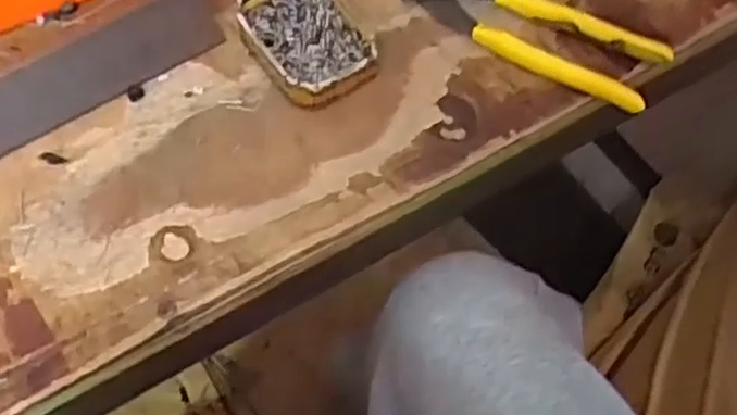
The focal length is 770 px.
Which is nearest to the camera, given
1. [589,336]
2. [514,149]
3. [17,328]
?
[17,328]

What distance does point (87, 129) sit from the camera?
1.484ft

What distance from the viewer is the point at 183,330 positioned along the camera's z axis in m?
0.393

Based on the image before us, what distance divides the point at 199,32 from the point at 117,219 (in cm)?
13.3

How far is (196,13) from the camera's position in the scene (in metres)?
0.488

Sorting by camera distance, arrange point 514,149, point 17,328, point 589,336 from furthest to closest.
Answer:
point 589,336
point 514,149
point 17,328

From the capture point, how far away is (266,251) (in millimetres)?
405

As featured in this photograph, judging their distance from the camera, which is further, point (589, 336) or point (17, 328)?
point (589, 336)

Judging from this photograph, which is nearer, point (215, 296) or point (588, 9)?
point (215, 296)

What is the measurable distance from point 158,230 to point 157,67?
0.111 meters

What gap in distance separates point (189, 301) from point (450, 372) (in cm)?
14.3

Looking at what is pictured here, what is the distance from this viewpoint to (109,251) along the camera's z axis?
41.4 cm

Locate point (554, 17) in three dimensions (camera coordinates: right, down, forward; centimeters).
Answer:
(11.3, -11.5, 46.9)

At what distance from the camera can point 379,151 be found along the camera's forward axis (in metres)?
0.437

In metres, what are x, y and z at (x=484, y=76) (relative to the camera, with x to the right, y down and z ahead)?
(0.068, -0.076, 0.452)

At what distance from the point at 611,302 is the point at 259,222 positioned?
635 mm

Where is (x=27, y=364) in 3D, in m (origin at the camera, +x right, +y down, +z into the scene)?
(-0.167, 0.077, 0.381)

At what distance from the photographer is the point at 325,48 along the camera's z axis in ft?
1.528

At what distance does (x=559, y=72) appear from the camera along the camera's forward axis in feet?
1.458

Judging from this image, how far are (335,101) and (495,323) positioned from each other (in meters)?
0.158

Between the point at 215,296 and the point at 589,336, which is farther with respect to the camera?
the point at 589,336

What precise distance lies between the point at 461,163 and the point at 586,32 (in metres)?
0.115

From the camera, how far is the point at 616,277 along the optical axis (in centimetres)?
93.0
